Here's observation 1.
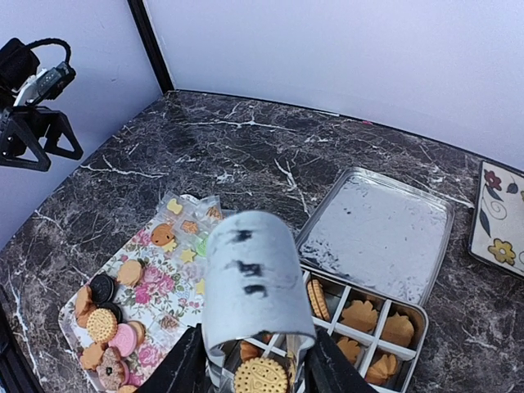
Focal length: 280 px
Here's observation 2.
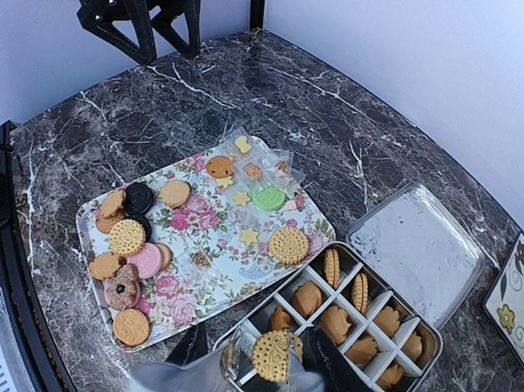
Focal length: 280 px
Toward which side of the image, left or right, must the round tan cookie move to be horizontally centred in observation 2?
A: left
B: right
B
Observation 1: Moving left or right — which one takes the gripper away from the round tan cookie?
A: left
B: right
B
